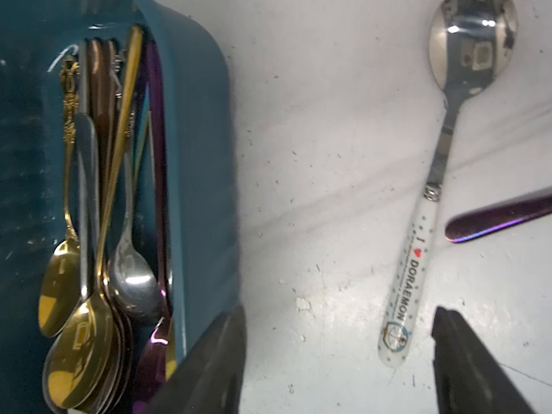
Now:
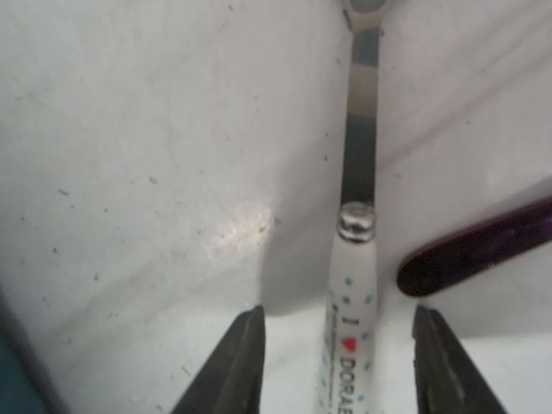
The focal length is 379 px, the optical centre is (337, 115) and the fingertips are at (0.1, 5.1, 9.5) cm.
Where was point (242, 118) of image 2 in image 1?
[390, 136]
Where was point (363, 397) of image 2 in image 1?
[418, 288]
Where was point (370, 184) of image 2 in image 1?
[440, 178]
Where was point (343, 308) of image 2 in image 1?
[418, 232]
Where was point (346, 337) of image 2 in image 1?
[416, 248]
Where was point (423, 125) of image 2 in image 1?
[469, 156]
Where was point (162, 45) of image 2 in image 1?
[364, 98]
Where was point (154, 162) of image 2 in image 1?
[343, 147]
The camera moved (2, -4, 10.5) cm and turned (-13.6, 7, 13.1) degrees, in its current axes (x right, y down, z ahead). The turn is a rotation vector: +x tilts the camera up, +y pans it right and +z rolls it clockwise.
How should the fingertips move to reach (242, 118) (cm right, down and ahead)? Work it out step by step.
Same point in image 1: (390, 136)
Lens distortion: small
Corrected for the turn = (390, 136) rotated by (13.6, -7, -13.1) degrees = (337, 39)
Shift in x = 337 - 242 = 95 px
Pixels from centre = 337 - 337 = 0 px
Depth = (focal length · move right - pixels from centre · move ahead) / shift = (379 · 2 - 0 · 10.5) / 95 = (758 - 0) / 95 = 758 / 95 = 8.0 cm
Right of the camera = (x - centre x) · depth / focal length = (242 - 337) · 8.0 / 379 = -2.0 cm
Down from the camera = (y - centre y) · depth / focal length = (118 - 115) · 8.0 / 379 = 0.1 cm
Offset = (right, down, depth) - fingertips = (-2.0, 0.1, 8.0) - (0.1, 5.1, 9.5) = (-2.1, -5.0, -1.5) cm
Between the fingers? no
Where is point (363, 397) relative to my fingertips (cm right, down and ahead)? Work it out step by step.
Same point in image 1: (418, 288)
Lens distortion: small
Corrected for the turn = (418, 288) rotated by (13.6, -7, -13.1) degrees = (391, 171)
Shift in y = 171 - 397 = -226 px
Pixels from centre = 171 - 115 = 56 px
Depth = (focal length · move down - pixels from centre · move ahead) / shift = (379 · (-4) - 56 · 10.5) / (-226) = (-1516 - 588) / (-226) = -2104 / (-226) = 9.3 cm
Right of the camera ≈ 0.7 cm
Down from the camera ≈ 6.5 cm
Offset = (right, down, depth) - fingertips = (0.7, 6.5, 9.3) - (0.1, 5.1, 9.5) = (0.6, 1.4, -0.2) cm
Between the fingers? maybe
